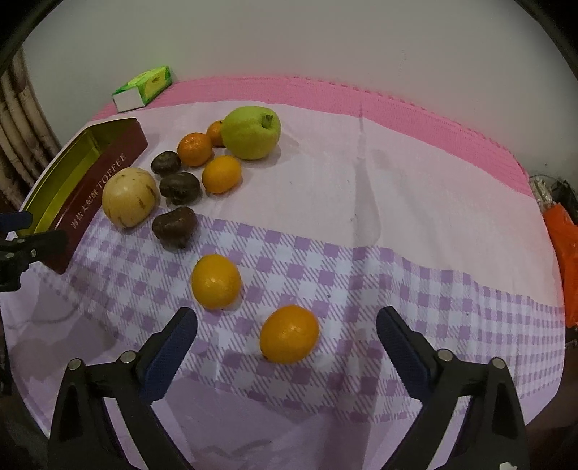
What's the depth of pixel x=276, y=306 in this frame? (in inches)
Looks like 6.3 in.
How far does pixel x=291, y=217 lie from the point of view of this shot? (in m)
That's 0.200 m.
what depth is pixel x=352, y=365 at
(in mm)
Close to 139 mm.
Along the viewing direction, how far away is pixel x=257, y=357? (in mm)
142 mm or so.
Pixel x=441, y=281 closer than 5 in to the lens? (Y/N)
N
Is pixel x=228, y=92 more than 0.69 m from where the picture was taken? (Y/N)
N
